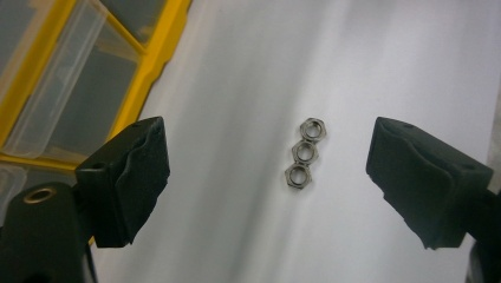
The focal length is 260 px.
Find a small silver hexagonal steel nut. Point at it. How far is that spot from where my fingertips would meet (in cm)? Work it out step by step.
Where the fingertips would meet: pixel (273, 156), depth ≈ 11.2 cm
Small silver hexagonal steel nut: pixel (299, 170), depth ≈ 22.5 cm
Ahead = object depth - fingertip depth = 22.5 - 11.2 = 11.3 cm
Right of the fingertips ≈ 3.3 cm
Down from the fingertips ≈ 1.9 cm
Total distance = √(ahead² + right² + down²) = √(11.3² + 3.3² + 1.9²) = 11.9 cm
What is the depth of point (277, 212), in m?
0.22
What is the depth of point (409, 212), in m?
0.08
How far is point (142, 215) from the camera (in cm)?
7.9
